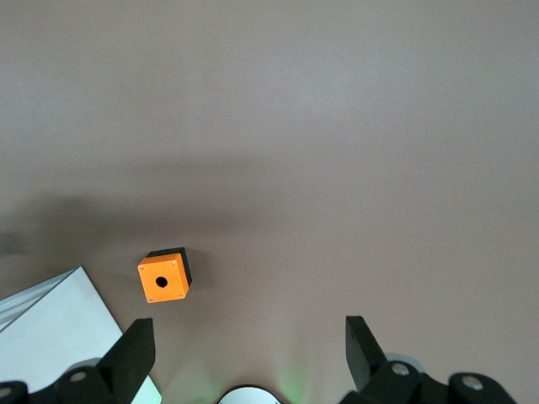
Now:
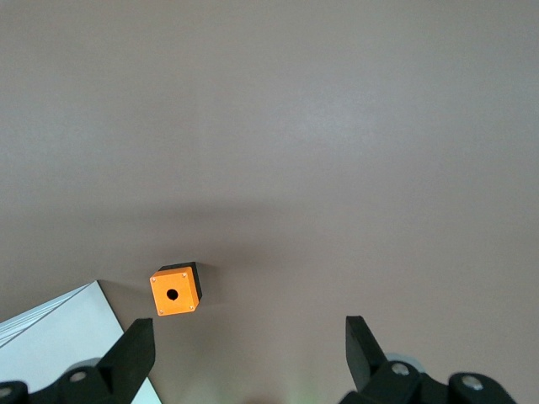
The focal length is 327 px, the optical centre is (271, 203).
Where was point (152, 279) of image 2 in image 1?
[139, 266]
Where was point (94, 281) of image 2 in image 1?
[79, 267]
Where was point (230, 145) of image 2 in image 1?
[220, 126]
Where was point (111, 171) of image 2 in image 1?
[91, 152]
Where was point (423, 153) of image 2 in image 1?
[420, 138]
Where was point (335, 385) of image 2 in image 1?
[323, 363]
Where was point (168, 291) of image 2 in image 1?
[157, 279]
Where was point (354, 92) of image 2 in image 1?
[353, 71]
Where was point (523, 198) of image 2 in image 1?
[516, 184]
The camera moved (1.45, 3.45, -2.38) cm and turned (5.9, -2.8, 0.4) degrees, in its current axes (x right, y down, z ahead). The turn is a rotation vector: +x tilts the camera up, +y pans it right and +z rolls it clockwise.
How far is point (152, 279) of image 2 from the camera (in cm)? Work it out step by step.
Same point in image 1: (139, 266)
Lens distortion: small
Without the rotation = (139, 266) rotated by (-5.9, 2.8, -0.4) degrees = (155, 301)
Parallax in y = 301 − 279 = 22 px
Pixels from centre = 301 − 203 = 98 px
Depth = (focal length × move down − pixels from centre × move ahead) ÷ parallax = (327 × 3.45 − 98 × (-2.38)) ÷ 22 = (1128.15 − (-233.24)) ÷ 22 = 1361.39 ÷ 22 = 61.9 cm
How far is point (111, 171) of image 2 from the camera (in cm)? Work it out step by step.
Same point in image 1: (91, 152)
Lens distortion: small
Without the rotation = (91, 152) rotated by (-5.9, 2.8, -0.4) degrees = (113, 188)
Parallax in y = 188 − 171 = 17 px
Pixels from centre = 188 − 203 = -15 px
Depth = (focal length × move down − pixels from centre × move ahead) ÷ parallax = (327 × 3.45 − (-15) × (-2.38)) ÷ 17 = (1128.15 − 35.7) ÷ 17 = 1092.45 ÷ 17 = 64.3 cm
